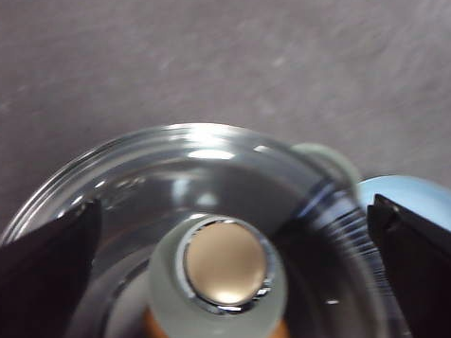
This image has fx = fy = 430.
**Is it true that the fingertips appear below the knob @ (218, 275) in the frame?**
nope

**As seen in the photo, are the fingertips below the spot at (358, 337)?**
nope

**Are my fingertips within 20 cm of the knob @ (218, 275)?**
yep

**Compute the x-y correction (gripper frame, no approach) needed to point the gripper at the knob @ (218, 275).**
left by 0.8 cm and down by 6.5 cm

